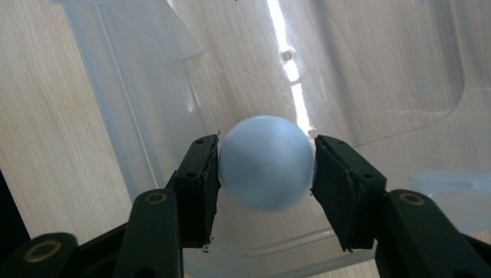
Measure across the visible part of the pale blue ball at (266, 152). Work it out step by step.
Real size: about 3.4 cm
Edges: (266, 116), (266, 209)
Size in the image = 209 - 116 = 93 px
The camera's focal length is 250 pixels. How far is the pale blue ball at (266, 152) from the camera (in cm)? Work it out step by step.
Distance from the camera = focal length * real size / size in the image = 250 * 3.4 / 93 = 9.1 cm
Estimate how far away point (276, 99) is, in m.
0.17
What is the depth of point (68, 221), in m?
0.18
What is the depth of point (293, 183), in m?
0.09
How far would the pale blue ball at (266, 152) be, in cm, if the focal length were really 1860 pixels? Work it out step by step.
Distance from the camera = focal length * real size / size in the image = 1860 * 3.4 / 93 = 68.0 cm
